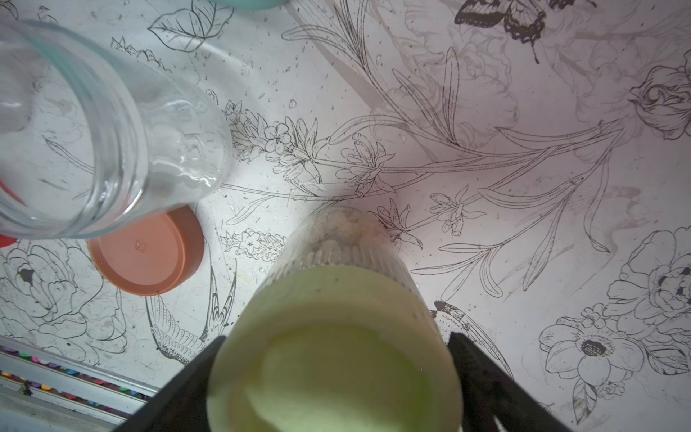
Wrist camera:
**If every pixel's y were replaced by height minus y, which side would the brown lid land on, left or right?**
left

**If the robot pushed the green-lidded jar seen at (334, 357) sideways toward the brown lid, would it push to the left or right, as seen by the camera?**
left

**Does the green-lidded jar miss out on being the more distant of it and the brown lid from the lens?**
yes

